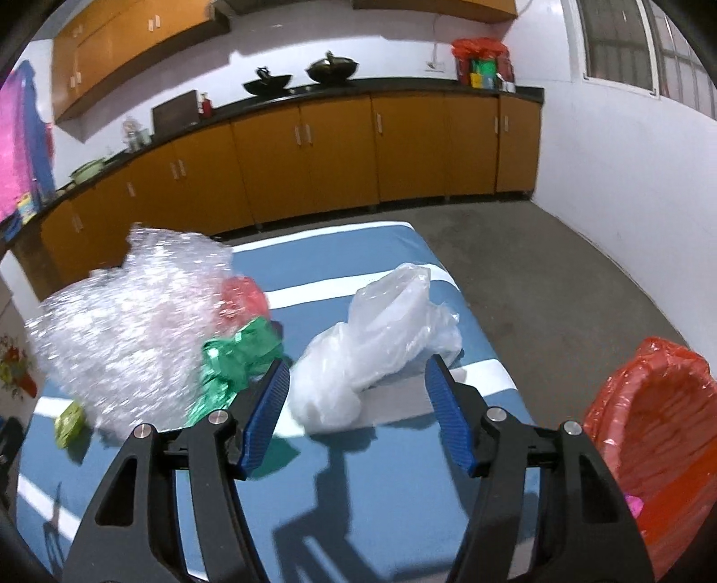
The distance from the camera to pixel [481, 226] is 1393 mm.
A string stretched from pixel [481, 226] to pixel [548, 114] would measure 971 mm.
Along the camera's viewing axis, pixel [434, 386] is 104 mm out.
